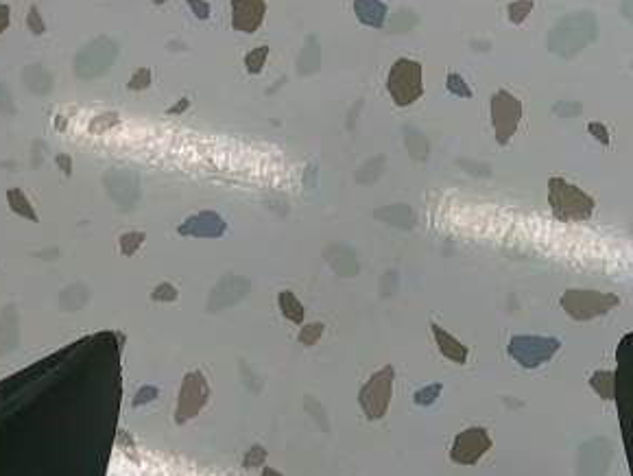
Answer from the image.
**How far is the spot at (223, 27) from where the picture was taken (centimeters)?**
35.0 cm

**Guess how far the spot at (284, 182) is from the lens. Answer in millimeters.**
337 mm

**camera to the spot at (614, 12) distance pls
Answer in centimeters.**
32.0 cm

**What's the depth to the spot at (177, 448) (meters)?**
0.332 m

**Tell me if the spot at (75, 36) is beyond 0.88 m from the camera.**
no

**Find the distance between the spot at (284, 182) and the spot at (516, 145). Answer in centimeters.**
9.0 cm

